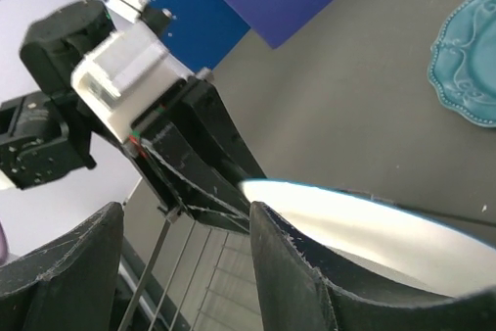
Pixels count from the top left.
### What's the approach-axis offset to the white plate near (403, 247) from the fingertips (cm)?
0.9

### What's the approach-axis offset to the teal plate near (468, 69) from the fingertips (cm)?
24.8

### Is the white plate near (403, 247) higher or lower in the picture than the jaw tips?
Lower

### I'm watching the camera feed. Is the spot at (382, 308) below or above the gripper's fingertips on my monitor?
Below

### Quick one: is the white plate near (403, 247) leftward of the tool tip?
No

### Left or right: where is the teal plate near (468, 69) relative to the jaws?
right

